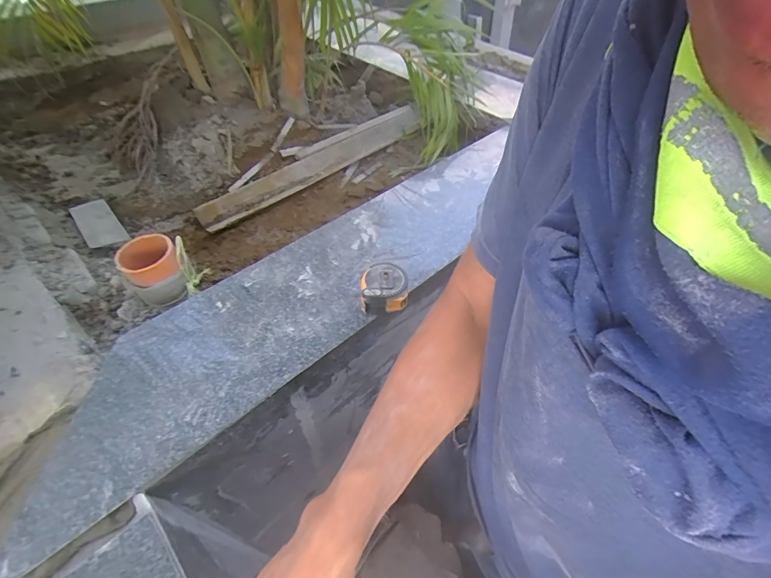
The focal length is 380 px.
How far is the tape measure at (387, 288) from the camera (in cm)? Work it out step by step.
Opposite edges: (384, 262), (384, 312)
Actual size ≈ 7.3 cm
Size in the image = 312 − 262 = 50 px
Depth = focal length × actual size ÷ size in the image = 380 × 7.3 ÷ 50 = 55.5 cm
